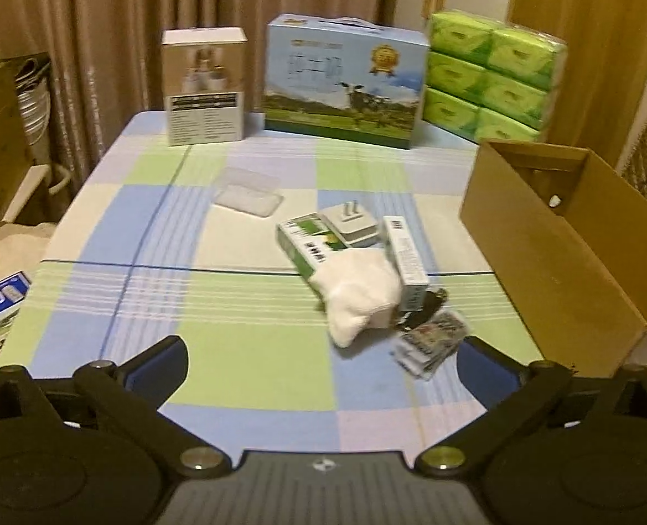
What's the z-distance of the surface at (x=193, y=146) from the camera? 647 mm
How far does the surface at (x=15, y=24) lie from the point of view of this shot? 1101 mm
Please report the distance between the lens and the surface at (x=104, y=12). 1157 mm
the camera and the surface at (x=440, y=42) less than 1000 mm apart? yes
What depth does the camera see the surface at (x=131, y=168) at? 579 mm
